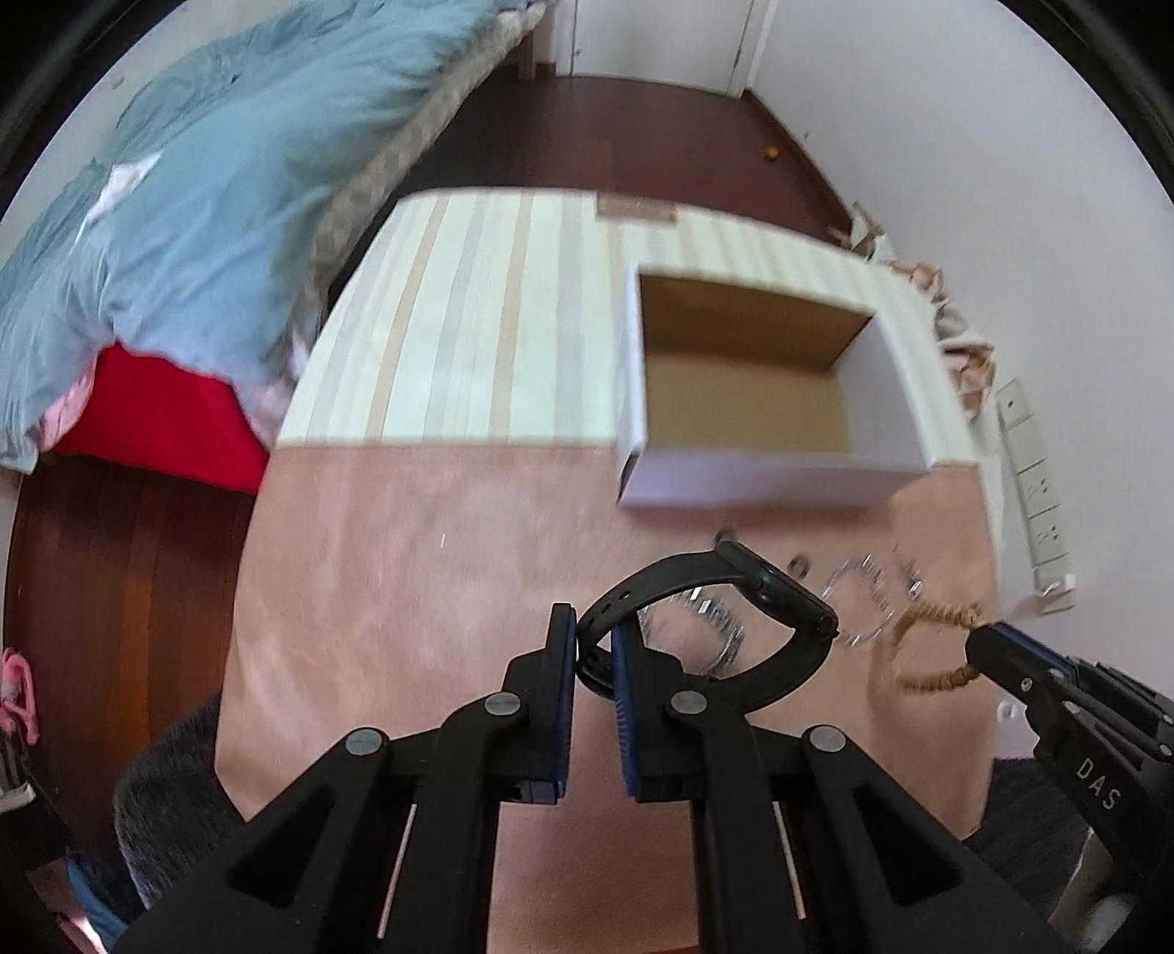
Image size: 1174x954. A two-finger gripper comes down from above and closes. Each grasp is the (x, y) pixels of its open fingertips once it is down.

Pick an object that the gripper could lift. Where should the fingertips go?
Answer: [[908, 593], [923, 633]]

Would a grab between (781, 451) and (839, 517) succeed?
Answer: Yes

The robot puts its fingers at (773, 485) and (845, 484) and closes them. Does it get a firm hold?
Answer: No

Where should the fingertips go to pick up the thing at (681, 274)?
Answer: [[780, 443], [780, 523]]

